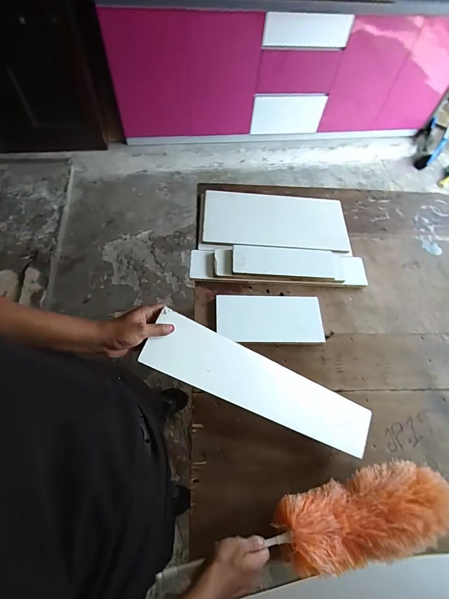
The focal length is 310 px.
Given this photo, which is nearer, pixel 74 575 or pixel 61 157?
pixel 74 575

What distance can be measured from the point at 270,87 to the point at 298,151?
49.1 cm

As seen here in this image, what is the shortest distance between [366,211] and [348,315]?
443 millimetres

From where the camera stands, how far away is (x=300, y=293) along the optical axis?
947 mm

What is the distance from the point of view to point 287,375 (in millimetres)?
653

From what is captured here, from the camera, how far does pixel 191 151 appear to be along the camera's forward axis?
221.7 cm

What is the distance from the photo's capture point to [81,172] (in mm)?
2191

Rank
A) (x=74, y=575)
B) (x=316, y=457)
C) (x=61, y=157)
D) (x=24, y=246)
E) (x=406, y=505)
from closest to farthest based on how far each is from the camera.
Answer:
(x=74, y=575)
(x=406, y=505)
(x=316, y=457)
(x=24, y=246)
(x=61, y=157)

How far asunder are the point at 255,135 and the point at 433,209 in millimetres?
1457

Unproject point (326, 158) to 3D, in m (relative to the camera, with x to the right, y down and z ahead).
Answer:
(0.772, -1.065, 2.321)

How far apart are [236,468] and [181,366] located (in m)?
0.328

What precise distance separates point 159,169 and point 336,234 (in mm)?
1658

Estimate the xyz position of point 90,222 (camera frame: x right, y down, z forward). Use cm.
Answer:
(-88.9, -50.7, 203.8)

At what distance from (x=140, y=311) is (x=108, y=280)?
1407mm

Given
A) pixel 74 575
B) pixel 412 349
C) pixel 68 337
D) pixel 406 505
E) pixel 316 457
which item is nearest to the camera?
pixel 74 575

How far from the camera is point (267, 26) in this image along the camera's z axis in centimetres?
159.8

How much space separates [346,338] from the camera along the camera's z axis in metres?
0.890

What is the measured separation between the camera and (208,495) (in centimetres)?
68.1

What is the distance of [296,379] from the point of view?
66.2cm

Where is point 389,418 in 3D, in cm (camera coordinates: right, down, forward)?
(42.7, 30.7, 79.5)

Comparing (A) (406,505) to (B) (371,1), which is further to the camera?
(B) (371,1)

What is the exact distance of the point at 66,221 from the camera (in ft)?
6.732

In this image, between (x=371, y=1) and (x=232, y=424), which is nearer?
(x=232, y=424)
